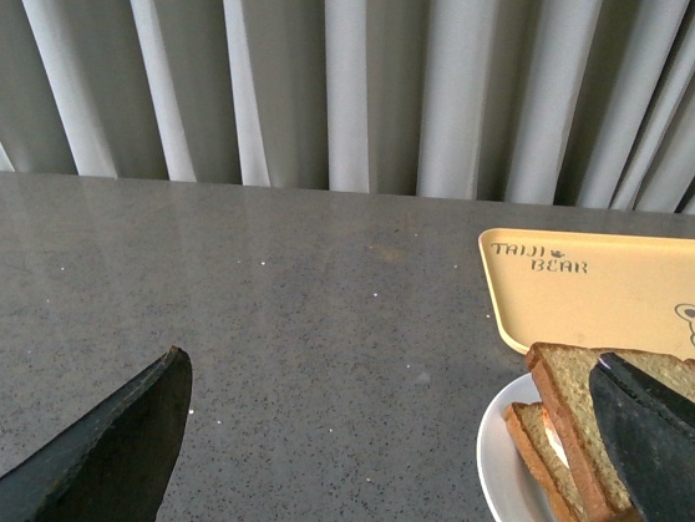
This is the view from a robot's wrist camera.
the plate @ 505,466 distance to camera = 32.3 cm
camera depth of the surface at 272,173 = 71.5 cm
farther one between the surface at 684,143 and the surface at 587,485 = the surface at 684,143
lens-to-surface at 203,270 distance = 55.8 cm
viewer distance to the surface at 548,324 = 48.0 cm
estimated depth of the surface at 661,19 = 54.8 cm
